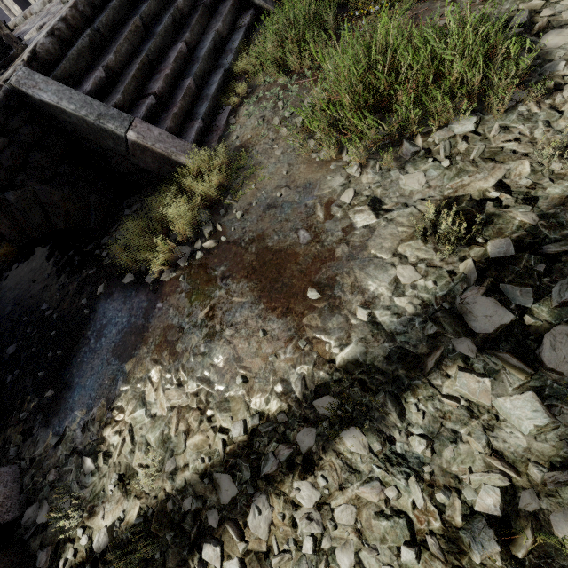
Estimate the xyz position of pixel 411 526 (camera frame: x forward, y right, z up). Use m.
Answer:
(1.54, 0.69, -1.31)

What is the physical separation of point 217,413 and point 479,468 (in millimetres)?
1728

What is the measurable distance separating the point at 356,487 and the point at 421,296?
129 cm

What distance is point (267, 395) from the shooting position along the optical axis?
215 cm

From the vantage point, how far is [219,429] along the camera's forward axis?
2176 millimetres

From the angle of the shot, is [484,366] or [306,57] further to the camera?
[306,57]

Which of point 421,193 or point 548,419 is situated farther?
point 421,193

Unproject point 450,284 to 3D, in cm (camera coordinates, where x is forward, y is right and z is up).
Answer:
(199, 116, 0)

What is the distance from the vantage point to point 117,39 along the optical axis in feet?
12.6

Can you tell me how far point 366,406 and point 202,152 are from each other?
3485 millimetres

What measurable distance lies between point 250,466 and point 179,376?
994 mm

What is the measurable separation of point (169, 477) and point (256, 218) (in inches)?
94.1

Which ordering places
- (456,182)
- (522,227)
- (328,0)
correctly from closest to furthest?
(522,227) → (456,182) → (328,0)

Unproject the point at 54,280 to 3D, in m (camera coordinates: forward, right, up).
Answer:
(4.05, -3.27, 0.06)

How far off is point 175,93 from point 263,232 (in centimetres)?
277

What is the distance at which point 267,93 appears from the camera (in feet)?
12.9

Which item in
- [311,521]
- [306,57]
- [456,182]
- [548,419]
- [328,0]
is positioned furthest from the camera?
[328,0]

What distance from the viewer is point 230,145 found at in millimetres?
3789

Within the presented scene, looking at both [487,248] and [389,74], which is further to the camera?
[389,74]

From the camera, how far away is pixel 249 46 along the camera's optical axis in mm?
4773

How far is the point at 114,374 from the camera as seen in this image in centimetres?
283

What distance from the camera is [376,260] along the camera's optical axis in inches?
89.6

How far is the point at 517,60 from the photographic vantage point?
2.40 m
